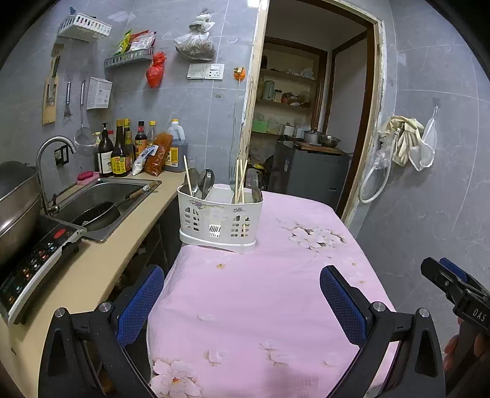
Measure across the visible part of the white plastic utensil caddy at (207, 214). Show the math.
True span ≈ 17.9 cm
Edges: (179, 209), (258, 223)
Span in the image = √((258 - 179)² + (223 - 209)²) = 80 px
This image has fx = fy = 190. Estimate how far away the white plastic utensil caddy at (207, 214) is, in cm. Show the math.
Depth = focal length × true span / span in the image = 190 × 17.9 / 80 = 42.5 cm
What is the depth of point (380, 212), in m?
0.886
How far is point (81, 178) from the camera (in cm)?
62.8
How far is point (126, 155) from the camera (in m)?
0.719
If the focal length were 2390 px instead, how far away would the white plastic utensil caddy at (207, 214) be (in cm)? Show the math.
Depth = focal length × true span / span in the image = 2390 × 17.9 / 80 = 534.8 cm
